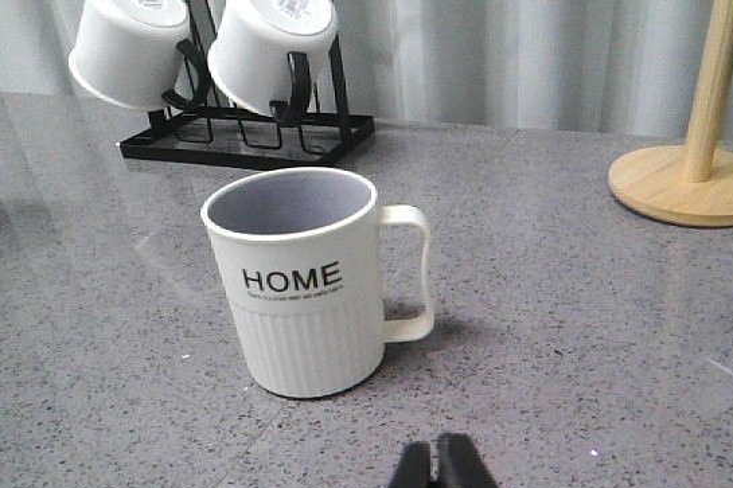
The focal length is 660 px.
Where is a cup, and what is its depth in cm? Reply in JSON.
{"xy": [300, 272], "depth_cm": 29.6}
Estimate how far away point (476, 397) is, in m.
0.338
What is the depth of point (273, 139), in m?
0.680
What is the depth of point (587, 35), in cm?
64.4
